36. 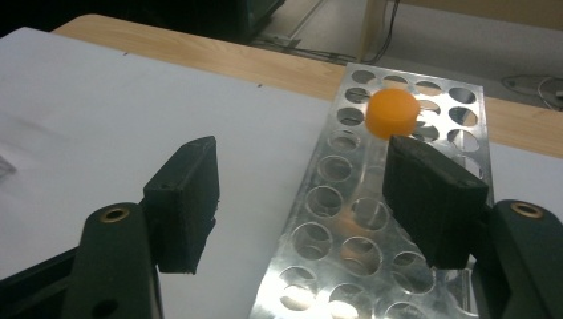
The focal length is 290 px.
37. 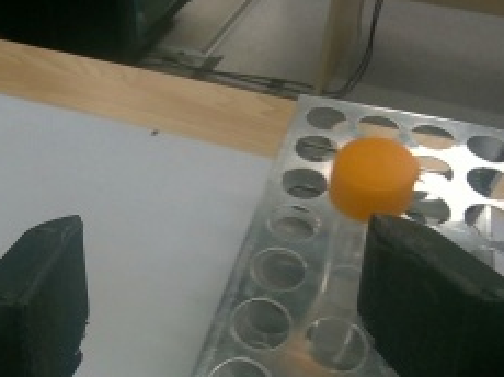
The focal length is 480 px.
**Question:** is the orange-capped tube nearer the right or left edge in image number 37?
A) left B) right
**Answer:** B) right

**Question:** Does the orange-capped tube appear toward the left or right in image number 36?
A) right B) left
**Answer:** A) right

